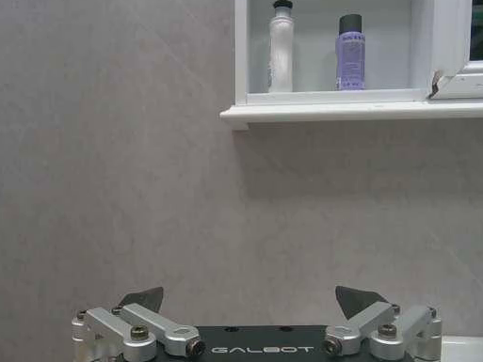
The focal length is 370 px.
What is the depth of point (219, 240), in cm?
67.9
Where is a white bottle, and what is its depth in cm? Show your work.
Pixel: (281, 47)
Endpoints: (281, 91), (282, 0)
Size in the image = √((282 - 281)² + (91 - 0)²) = 91 px
Real size ≈ 14.2 cm
Distance = focal length × real size / size in the image = 370 × 14.2 / 91 = 57.7 cm
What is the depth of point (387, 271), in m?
0.65
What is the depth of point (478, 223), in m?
0.62
